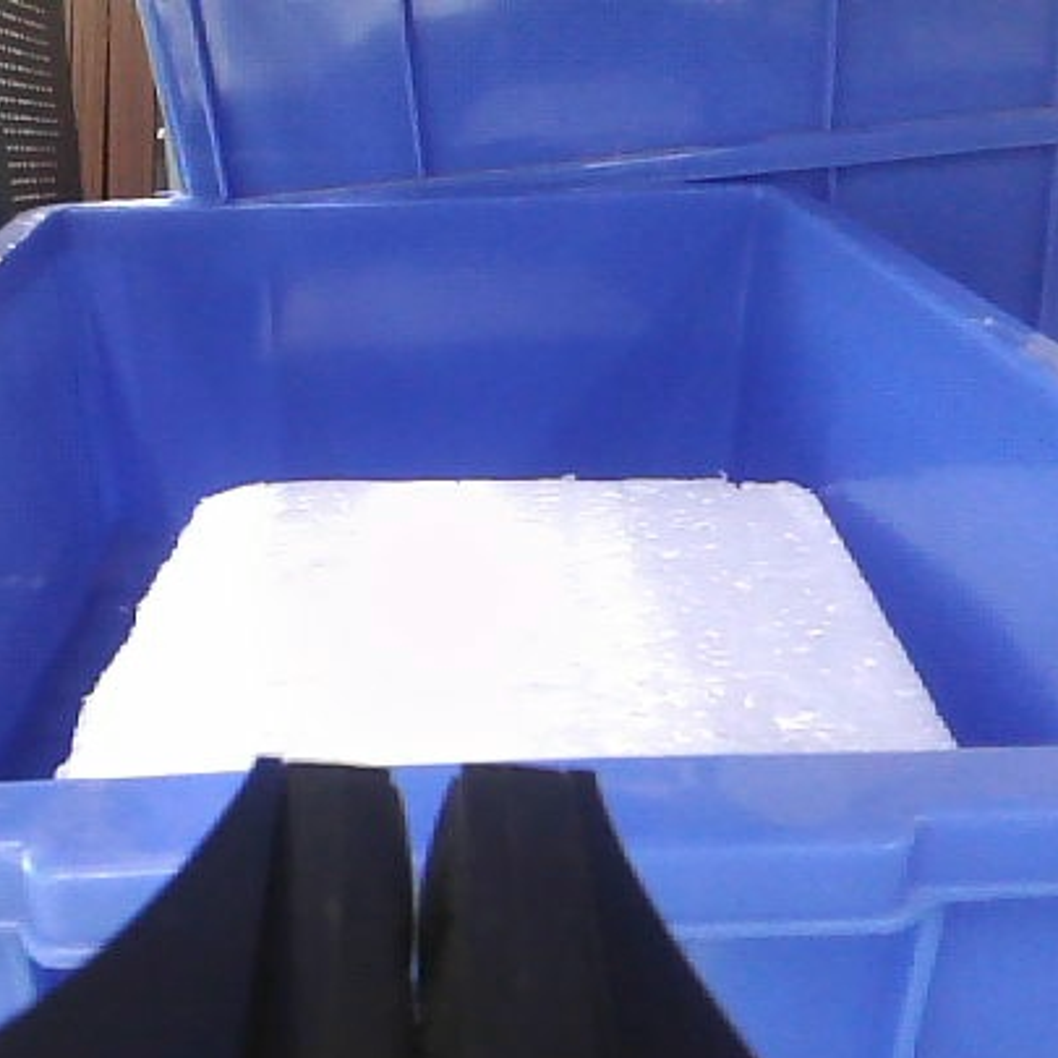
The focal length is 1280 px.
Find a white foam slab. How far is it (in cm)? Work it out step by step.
Location: (518, 615)
Edges: (129, 632), (879, 607)
Size in the image = √((879 − 129)² + (632 − 607)²) = 750 px
Actual size ≈ 24.3 cm
Distance = focal length × actual size / size in the image = 1280 × 24.3 / 750 = 41.5 cm
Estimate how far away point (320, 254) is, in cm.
61.0
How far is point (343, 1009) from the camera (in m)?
0.084
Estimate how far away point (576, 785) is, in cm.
10.8
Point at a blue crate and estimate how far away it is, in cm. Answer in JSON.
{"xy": [414, 343], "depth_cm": 62.0}
